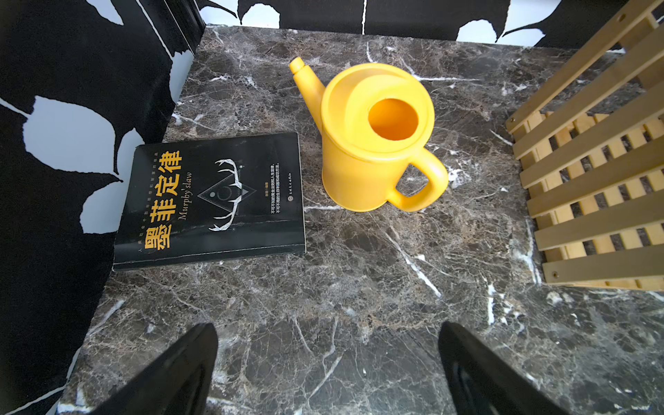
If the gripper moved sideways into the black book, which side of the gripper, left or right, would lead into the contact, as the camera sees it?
left
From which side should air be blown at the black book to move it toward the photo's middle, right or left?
left
